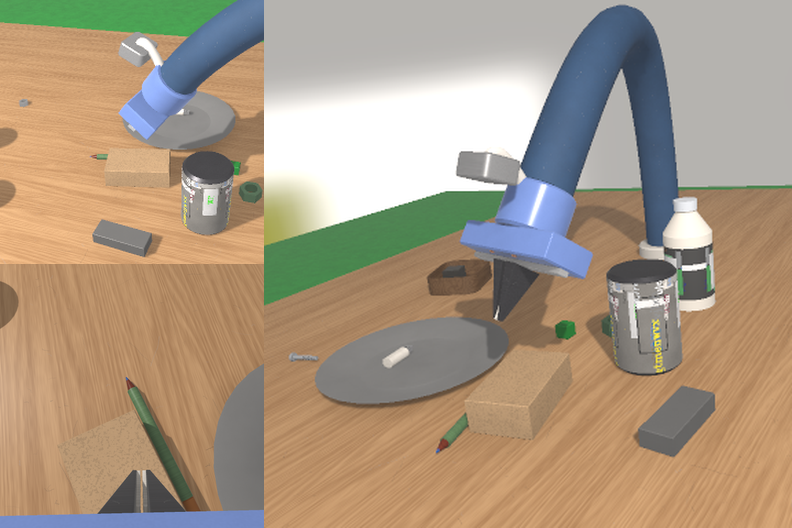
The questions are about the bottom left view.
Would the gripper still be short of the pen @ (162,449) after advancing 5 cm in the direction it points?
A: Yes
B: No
A
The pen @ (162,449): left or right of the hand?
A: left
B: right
B
